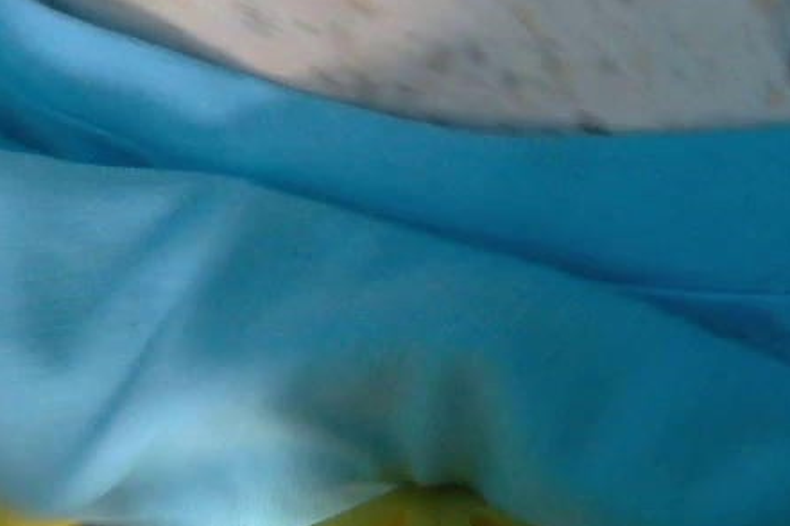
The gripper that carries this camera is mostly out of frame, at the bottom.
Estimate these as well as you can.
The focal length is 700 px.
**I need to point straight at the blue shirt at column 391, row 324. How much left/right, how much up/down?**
left by 6 millimeters, then up by 29 millimeters

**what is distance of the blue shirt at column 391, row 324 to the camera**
82 millimeters

